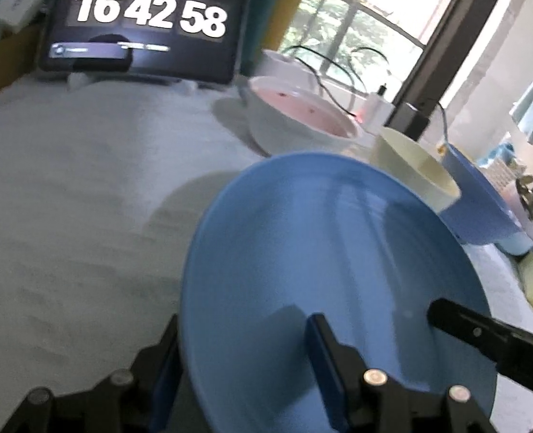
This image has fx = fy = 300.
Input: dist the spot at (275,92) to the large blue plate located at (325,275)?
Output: About 231 millimeters
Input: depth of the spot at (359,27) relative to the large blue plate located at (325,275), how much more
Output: About 1523 millimeters
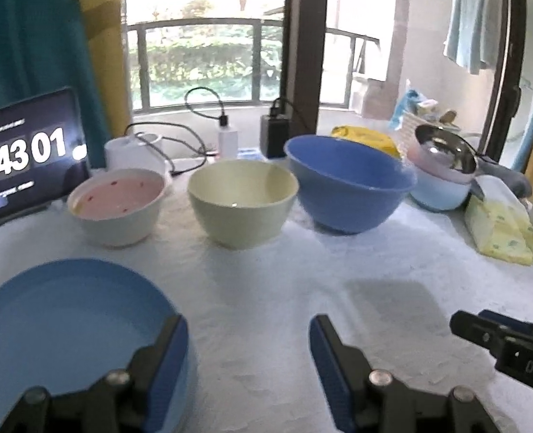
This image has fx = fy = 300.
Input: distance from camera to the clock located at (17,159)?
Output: About 316 millimeters
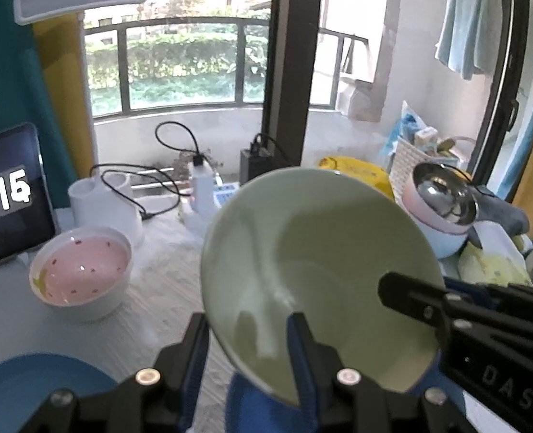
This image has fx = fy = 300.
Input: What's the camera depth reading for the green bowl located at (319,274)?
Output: About 173 millimeters
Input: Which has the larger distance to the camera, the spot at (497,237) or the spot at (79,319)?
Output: The spot at (497,237)
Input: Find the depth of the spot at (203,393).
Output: About 214 millimeters
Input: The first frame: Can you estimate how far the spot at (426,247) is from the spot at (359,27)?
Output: About 2080 millimeters
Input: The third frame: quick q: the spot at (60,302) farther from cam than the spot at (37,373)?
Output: Yes
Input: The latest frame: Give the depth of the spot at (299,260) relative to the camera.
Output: About 174 millimeters
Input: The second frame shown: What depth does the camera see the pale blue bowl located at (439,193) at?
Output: About 380 millimeters
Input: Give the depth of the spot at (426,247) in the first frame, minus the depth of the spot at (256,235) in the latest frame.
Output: 29 millimeters
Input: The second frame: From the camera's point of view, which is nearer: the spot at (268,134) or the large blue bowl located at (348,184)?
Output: The large blue bowl located at (348,184)
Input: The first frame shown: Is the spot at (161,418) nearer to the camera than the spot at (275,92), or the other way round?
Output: The spot at (161,418)
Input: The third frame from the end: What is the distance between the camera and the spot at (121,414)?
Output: About 57 millimeters
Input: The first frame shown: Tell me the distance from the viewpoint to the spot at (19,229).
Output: About 124 millimeters
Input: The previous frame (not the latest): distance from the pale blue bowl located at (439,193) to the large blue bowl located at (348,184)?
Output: About 207 millimeters
